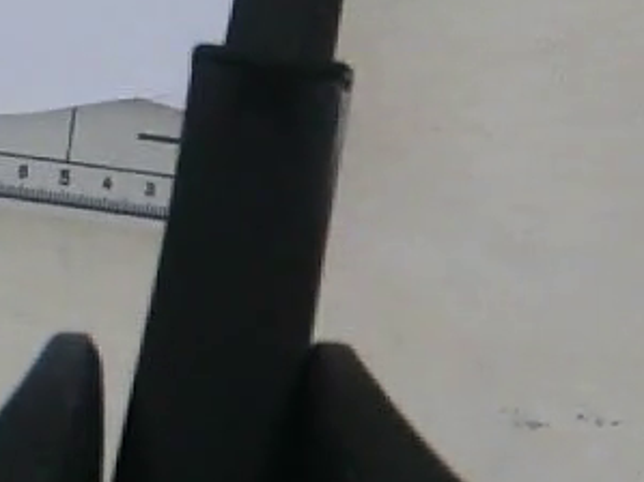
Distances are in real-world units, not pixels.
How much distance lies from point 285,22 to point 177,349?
3.3 centimetres

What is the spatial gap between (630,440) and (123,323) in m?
0.13

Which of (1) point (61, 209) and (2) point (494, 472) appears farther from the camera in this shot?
(2) point (494, 472)

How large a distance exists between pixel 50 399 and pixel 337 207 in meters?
0.18

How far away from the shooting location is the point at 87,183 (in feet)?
0.78

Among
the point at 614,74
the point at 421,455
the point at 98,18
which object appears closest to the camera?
the point at 421,455

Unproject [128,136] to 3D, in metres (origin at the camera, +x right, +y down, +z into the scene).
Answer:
(-0.043, -0.023, 0.236)

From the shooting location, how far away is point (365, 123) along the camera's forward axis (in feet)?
0.90

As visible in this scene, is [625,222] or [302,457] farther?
[625,222]

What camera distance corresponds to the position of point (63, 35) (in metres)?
0.23

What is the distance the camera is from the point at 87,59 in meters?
0.23

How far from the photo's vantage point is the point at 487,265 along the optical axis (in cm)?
27.3

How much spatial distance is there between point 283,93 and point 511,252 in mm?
182

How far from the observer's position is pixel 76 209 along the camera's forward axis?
23.9cm

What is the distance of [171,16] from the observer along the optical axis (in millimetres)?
229

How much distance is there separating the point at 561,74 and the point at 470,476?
0.10m

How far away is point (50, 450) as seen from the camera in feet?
0.30

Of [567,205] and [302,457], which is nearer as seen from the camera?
[302,457]

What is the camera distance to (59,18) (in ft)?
0.77

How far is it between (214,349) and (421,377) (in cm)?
18.1

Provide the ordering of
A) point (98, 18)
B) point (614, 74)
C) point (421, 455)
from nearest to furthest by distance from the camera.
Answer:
point (421, 455) < point (98, 18) < point (614, 74)

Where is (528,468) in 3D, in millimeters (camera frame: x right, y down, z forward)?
(49, 54, 275)

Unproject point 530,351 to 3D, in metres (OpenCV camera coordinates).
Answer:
(0.050, 0.026, 0.274)
